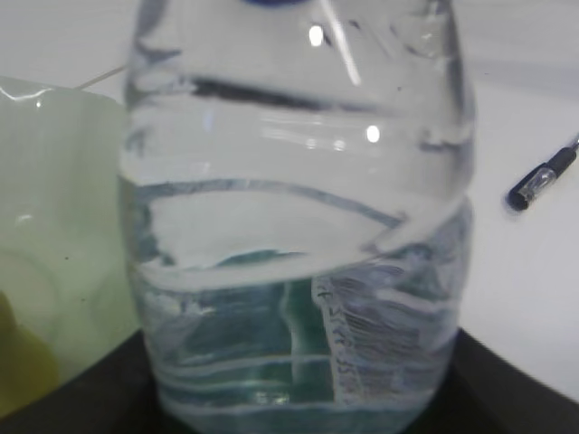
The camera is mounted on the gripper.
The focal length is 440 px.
what's the side-to-side gap from the fingers to the pen
Right 14.1 cm.

Approach-axis distance from fingertips to the pen, please.
14.2 cm.

